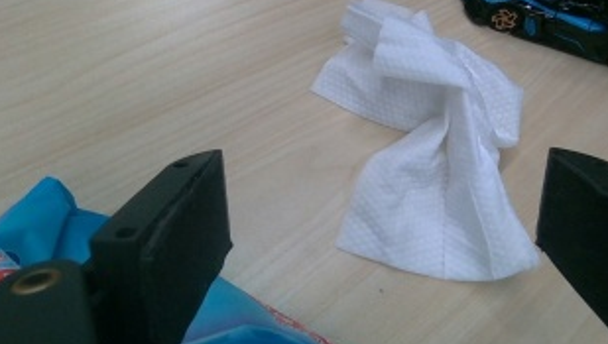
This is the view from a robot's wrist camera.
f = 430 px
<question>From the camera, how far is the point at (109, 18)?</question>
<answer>Roughly 10.1 in</answer>
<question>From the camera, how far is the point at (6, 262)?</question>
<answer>Roughly 4.9 in</answer>
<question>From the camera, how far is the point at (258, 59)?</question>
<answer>Roughly 10.0 in</answer>
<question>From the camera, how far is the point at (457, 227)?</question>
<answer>Roughly 8.4 in</answer>
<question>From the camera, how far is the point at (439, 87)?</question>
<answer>Roughly 8.5 in</answer>
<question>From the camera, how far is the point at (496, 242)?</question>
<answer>Roughly 7.5 in</answer>
